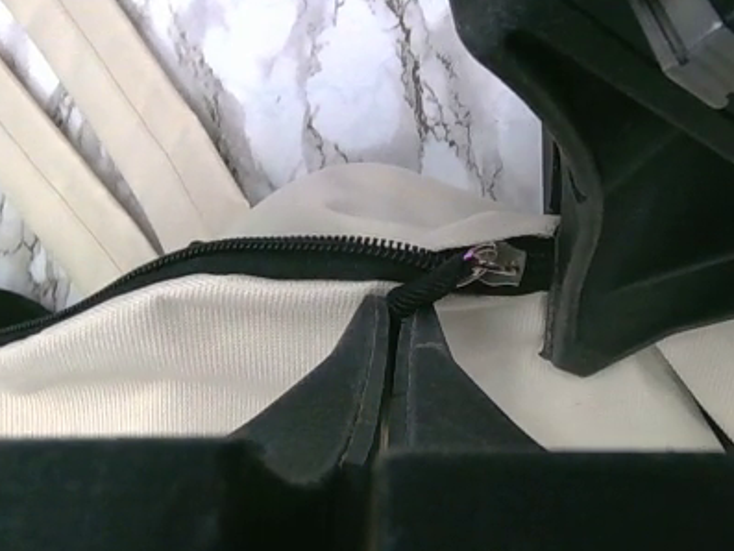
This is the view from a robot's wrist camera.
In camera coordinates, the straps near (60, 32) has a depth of 352 mm.
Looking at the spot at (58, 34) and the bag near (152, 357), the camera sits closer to the bag near (152, 357).
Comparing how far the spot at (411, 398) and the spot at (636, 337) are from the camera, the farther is the spot at (636, 337).
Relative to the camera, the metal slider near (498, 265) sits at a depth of 150 mm.
